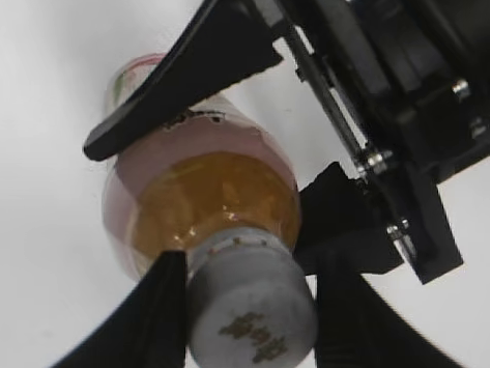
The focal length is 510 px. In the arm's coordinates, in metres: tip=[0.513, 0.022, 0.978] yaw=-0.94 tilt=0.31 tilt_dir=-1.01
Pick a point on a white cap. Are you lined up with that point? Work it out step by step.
White cap: pixel (253, 320)
Spot straight below the gripper: (253, 293)
Offset right in the image ≈ -0.005 m
Offset up in the image ≈ 0.004 m
Image right, in the arm's axes = (cos(yaw), sin(yaw)) = (cos(-0.94), sin(-0.94)) = (0.590, -0.808)
Image up, in the arm's axes = (-sin(yaw), cos(yaw)) = (0.808, 0.590)
Move = offset right × image right + offset up × image up = -0.005 × (0.590, -0.808) + 0.004 × (0.808, 0.590) = (0.000, 0.006) m
Goal = tip + move = (0.513, 0.022) + (0.000, 0.006) = (0.513, 0.028) m
Length of the move = √(0.000² + 0.006²) = 0.006 m
Lined up (within 0.02 m)? 0.006 < 0.02, so yes
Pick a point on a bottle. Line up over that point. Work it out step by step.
Bottle: pixel (199, 191)
Spot straight below the gripper: (253, 293)
Offset right in the image ≈ -0.006 m
Offset up in the image ≈ 0.014 m
Image right, in the arm's axes = (cos(yaw), sin(yaw)) = (cos(-0.94), sin(-0.94)) = (0.590, -0.808)
Image up, in the arm's axes = (-sin(yaw), cos(yaw)) = (0.808, 0.590)
Move = offset right × image right + offset up × image up = -0.006 × (0.590, -0.808) + 0.014 × (0.808, 0.590) = (0.008, 0.013) m
Goal = tip + move = (0.513, 0.022) + (0.008, 0.013) = (0.521, 0.035) m
Length of the move = √(0.008² + 0.013²) = 0.015 m
Lined up to begin with (within 0.02 m)? 0.015 < 0.02, so yes
